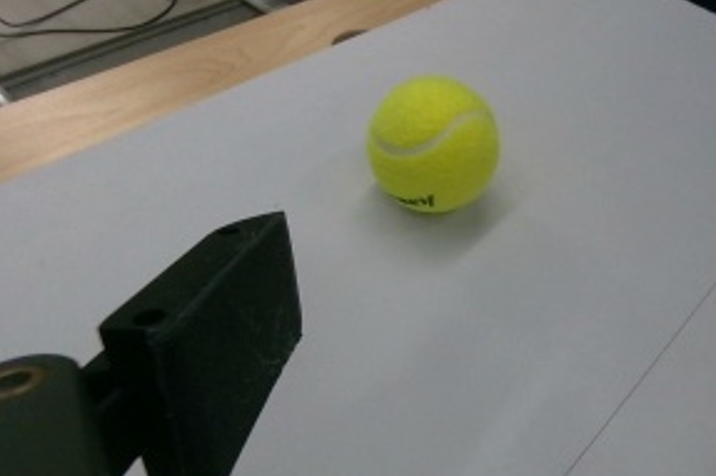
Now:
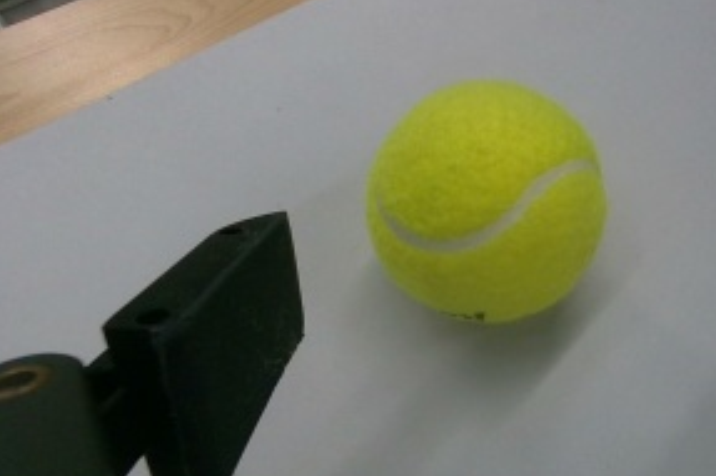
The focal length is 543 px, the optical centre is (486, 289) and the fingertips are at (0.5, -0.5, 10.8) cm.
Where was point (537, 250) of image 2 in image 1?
[459, 153]
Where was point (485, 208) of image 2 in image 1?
[430, 129]
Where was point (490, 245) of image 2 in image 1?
[433, 149]
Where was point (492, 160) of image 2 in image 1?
[434, 107]
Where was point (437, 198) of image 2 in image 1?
[406, 126]
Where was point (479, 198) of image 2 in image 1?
[427, 124]
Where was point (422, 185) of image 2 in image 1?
[398, 120]
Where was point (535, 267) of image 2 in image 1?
[459, 164]
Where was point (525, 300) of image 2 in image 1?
[456, 185]
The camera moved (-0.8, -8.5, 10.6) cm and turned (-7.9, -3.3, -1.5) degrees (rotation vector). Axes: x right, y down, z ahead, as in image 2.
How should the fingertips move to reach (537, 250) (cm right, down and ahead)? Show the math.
In image 1: (459, 153)
Lens distortion: small
With the camera's turn undone = (459, 153) rotated by (7.9, 3.3, 1.5) degrees = (495, 70)
Disparity in y = 70 - 250 = -180 px
Pixels from centre = 70 - 289 = -219 px
Depth = (focal length * move down - pixels from centre * move ahead) / disparity = (543 * (-8.5) - (-219) * 10.6) / (-180) = (-4615.5 - (-2321.4)) / (-180) = -2294.1 / (-180) = 12.7 cm
Right of the camera = (x - centre x) * depth / focal length = (537 - 486) * 12.7 / 543 = 1.2 cm
Down from the camera = (y - centre y) * depth / focal length = (250 - 289) * 12.7 / 543 = -0.9 cm
Offset = (right, down, depth) - fingertips = (1.2, -0.9, 12.7) - (0.5, -0.5, 10.8) = (0.7, -0.4, 1.9) cm
Between the fingers? no
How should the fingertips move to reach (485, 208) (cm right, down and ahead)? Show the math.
In image 1: (430, 129)
Lens distortion: small
With the camera's turn undone = (430, 129) rotated by (7.9, 3.3, 1.5) degrees = (465, 43)
Disparity in y = 43 - 208 = -165 px
Pixels from centre = 43 - 289 = -246 px
Depth = (focal length * move down - pixels from centre * move ahead) / disparity = (543 * (-8.5) - (-246) * 10.6) / (-165) = (-4615.5 - (-2607.6)) / (-165) = -2007.9 / (-165) = 12.2 cm
Right of the camera = (x - centre x) * depth / focal length = (485 - 486) * 12.2 / 543 = 0.0 cm
Down from the camera = (y - centre y) * depth / focal length = (208 - 289) * 12.2 / 543 = -1.8 cm
Offset = (right, down, depth) - fingertips = (0.0, -1.8, 12.2) - (0.5, -0.5, 10.8) = (-0.5, -1.3, 1.4) cm
Between the fingers? no
